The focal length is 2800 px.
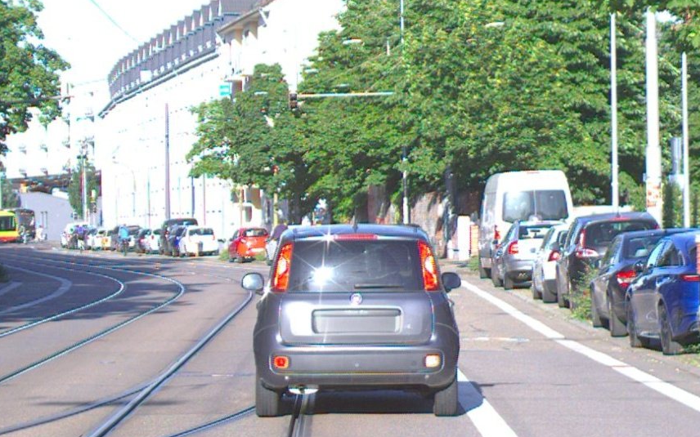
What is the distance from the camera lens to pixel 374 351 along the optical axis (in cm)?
2106

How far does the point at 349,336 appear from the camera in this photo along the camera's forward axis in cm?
2099

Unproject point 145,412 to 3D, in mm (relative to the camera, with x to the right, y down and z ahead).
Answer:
(-1668, 1566, 22818)

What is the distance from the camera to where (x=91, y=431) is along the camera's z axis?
20.8 meters

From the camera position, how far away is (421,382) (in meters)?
21.0

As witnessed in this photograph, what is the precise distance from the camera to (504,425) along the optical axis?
21.1 meters

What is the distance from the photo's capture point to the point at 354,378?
2095 centimetres

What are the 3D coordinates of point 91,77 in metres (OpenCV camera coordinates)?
(-7.27, -3.98, 79.25)

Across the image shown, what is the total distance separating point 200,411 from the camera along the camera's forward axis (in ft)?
74.9

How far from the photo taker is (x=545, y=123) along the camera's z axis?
73.8 metres

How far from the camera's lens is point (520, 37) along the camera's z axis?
74139 mm
